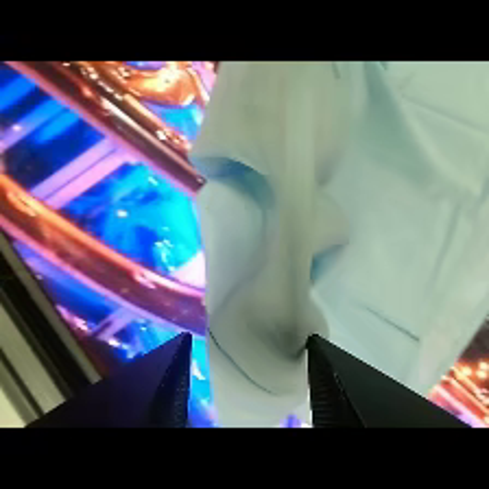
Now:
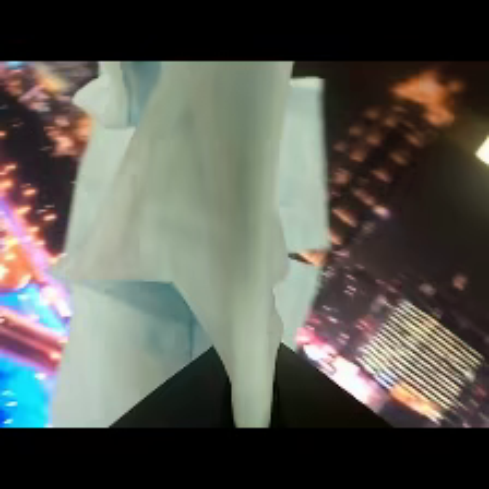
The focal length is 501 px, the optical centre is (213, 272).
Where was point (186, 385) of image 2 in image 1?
on the gripper
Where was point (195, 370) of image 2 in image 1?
on the gripper
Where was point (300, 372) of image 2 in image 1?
on the gripper
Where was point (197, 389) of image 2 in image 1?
on the gripper
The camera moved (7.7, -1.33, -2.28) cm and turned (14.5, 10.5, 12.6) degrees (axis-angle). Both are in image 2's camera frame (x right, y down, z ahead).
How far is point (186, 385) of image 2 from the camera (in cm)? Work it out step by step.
In image 1: it moves with the camera, so can't triangulate
Depth ≈ 12.3 cm
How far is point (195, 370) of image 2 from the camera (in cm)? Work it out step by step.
In image 1: it moves with the camera, so can't triangulate
Depth ≈ 13.5 cm
